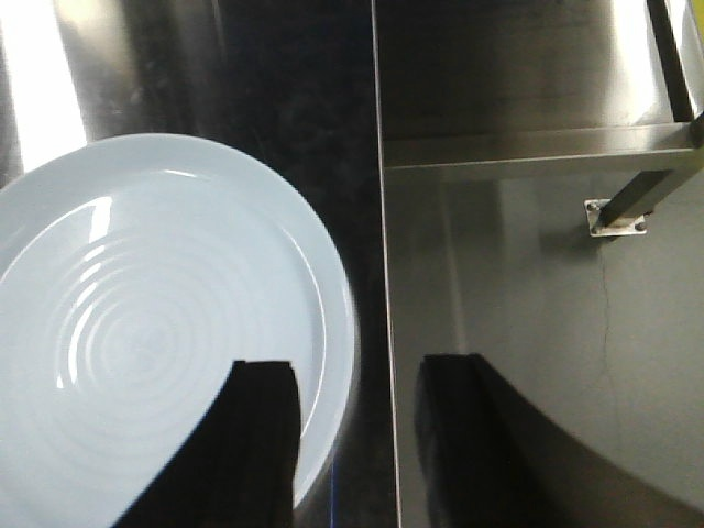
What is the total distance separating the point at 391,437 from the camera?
0.224 metres

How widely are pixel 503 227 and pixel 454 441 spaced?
1.023 metres

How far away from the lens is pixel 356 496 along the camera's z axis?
0.216 m

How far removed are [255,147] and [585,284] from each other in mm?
887

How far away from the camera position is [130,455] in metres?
0.228

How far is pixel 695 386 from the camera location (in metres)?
0.924

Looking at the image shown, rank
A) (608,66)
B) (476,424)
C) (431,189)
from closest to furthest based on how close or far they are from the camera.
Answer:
(476,424) < (608,66) < (431,189)

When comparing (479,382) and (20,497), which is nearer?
(479,382)

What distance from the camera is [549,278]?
1.018 meters

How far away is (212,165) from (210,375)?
0.308 ft

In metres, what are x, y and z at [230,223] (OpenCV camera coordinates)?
(-0.056, -0.009, 0.253)

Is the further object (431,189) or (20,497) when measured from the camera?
(431,189)

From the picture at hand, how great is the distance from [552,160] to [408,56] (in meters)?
0.254

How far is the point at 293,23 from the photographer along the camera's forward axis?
29.3 centimetres

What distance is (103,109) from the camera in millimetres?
286

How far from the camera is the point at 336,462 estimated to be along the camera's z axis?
0.727 feet

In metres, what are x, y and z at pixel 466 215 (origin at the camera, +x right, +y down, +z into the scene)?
(0.230, -0.056, 1.084)

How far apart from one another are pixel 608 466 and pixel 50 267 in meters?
0.250

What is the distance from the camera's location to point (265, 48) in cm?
28.9

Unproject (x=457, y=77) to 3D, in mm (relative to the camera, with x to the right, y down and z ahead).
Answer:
(147, -229, 759)

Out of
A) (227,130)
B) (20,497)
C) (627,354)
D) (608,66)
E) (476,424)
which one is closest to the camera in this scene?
(476,424)

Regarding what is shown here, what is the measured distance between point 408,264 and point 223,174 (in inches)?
32.77
